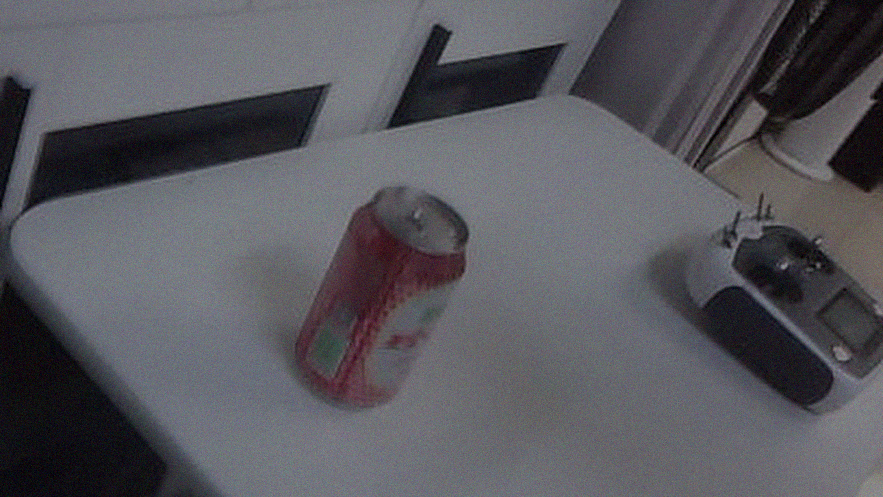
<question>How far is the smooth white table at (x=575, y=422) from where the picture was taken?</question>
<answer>About 0.597 metres.</answer>
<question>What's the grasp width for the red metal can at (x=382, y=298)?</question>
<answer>About 0.062 metres.</answer>
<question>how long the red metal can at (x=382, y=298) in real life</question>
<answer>About 0.124 metres.</answer>
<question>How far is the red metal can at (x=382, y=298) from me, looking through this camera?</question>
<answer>About 0.488 metres.</answer>
